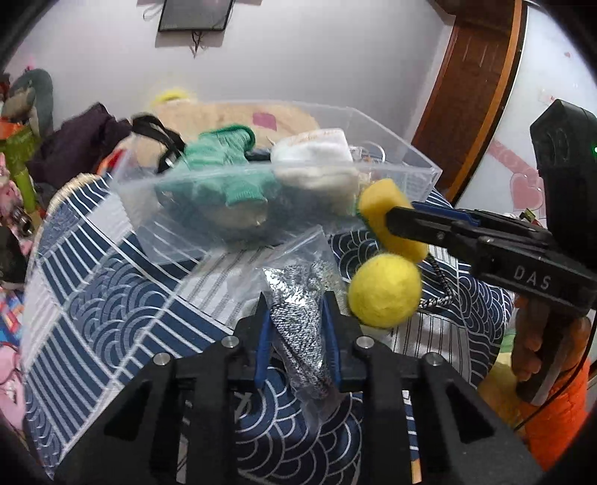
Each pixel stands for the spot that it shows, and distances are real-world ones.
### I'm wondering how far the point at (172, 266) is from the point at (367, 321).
139 millimeters.

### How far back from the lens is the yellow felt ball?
122 millimeters.

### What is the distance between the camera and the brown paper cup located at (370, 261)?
Not visible.

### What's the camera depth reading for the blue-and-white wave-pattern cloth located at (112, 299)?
118 millimeters.

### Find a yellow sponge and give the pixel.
(377, 200)

